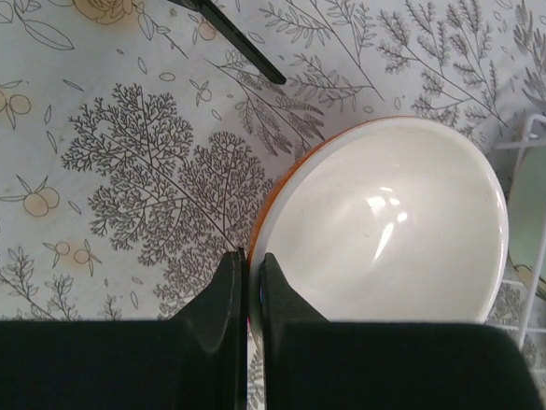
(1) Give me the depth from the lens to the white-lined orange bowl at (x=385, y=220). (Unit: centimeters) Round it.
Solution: That's 18 cm.
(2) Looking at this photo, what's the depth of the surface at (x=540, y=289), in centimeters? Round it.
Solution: That's 26 cm.
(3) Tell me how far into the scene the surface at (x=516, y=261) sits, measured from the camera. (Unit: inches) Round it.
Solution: About 10 in.
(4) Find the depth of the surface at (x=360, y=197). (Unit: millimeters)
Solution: 174 mm or so.
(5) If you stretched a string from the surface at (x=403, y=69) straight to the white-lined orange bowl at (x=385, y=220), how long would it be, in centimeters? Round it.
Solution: I'd say 11 cm.
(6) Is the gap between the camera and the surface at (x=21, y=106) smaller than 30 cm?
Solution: yes
